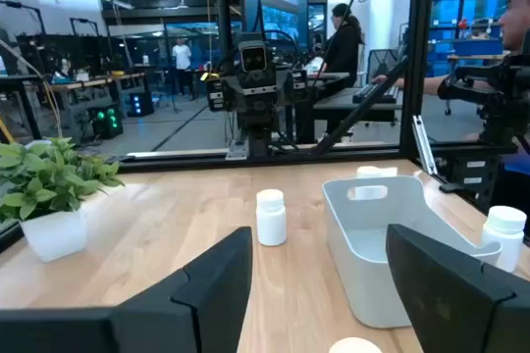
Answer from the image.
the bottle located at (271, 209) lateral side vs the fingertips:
Left
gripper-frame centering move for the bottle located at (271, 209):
Left: 3 cm, down: 12 cm
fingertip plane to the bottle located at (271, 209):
28 cm
